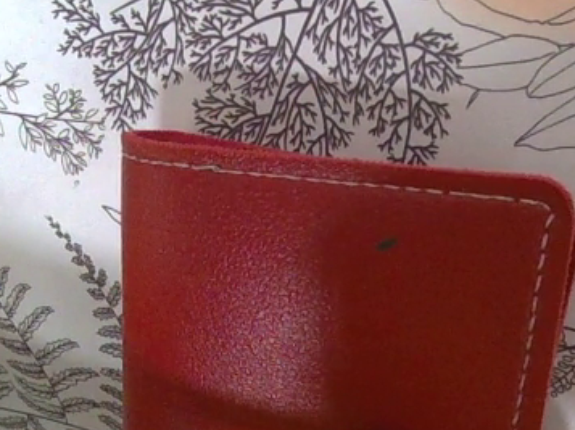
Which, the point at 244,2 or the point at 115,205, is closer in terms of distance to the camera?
the point at 244,2

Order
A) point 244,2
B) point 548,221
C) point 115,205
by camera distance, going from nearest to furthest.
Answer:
point 548,221, point 244,2, point 115,205

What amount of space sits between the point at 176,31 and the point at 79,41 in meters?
0.02

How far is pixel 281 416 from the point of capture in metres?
0.10

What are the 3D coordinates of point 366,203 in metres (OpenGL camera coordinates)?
(0.011, 0.002, -0.088)

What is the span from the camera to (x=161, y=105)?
0.12m

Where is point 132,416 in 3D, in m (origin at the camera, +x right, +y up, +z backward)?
(-0.029, -0.038, -0.118)

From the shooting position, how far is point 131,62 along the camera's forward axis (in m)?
0.12

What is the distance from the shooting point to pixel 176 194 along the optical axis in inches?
3.96

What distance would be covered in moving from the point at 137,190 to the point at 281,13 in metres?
0.04

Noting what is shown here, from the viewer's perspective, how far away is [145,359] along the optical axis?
0.368ft

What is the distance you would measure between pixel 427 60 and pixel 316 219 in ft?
0.10

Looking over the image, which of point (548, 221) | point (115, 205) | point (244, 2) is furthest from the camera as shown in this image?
point (115, 205)

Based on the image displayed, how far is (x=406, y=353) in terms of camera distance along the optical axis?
0.09 metres

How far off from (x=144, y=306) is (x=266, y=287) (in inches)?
1.01

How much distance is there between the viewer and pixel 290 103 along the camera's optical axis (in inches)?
4.27

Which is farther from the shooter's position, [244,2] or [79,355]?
[79,355]

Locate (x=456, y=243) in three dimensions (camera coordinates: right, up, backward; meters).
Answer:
(0.023, -0.004, -0.084)

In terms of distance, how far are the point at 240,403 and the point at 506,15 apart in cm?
7.3

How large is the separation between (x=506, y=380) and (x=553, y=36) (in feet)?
0.16

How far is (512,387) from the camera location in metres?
0.09

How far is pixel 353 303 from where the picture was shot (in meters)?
0.09
